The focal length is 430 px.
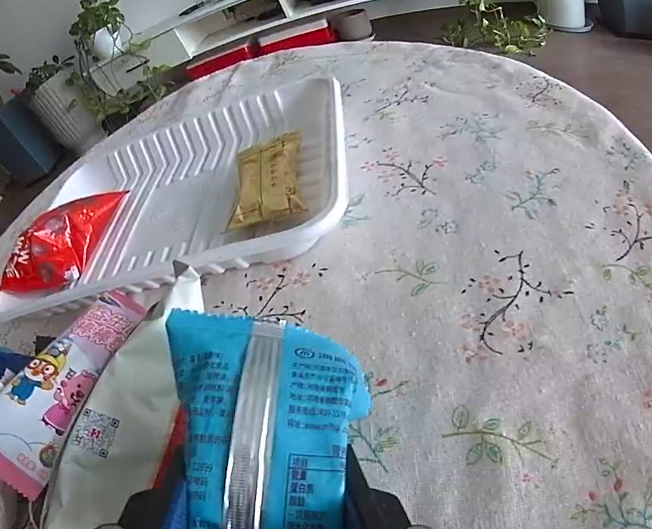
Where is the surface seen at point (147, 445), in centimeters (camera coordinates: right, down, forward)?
(-6.5, 6.6, 13.7)

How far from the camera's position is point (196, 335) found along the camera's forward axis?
11.2cm

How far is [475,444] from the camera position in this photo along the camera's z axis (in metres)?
0.135

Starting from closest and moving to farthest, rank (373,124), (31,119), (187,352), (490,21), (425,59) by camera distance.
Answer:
1. (187,352)
2. (373,124)
3. (425,59)
4. (490,21)
5. (31,119)

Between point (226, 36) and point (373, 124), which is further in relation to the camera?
point (226, 36)

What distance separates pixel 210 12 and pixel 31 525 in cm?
201.1

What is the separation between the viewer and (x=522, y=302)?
6.67 inches

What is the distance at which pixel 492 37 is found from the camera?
1.469 metres

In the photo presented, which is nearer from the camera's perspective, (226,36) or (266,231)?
(266,231)

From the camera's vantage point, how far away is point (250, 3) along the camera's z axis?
1850 mm

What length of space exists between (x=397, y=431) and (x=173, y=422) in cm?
8.3

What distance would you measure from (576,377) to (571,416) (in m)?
0.017

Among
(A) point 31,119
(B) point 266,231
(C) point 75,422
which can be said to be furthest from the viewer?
(A) point 31,119

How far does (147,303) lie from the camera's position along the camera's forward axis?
23.7 cm

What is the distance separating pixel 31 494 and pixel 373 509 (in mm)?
137

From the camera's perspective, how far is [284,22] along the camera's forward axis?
1.717m

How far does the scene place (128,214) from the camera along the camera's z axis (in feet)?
1.069

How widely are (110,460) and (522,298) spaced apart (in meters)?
0.179

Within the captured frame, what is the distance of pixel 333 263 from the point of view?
218 millimetres

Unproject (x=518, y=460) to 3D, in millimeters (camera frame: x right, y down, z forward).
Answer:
(69, 63, 125)

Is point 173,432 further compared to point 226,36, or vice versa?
point 226,36

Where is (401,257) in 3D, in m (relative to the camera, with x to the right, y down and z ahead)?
(0.037, -0.004, 0.207)

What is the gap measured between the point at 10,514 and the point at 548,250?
0.907ft
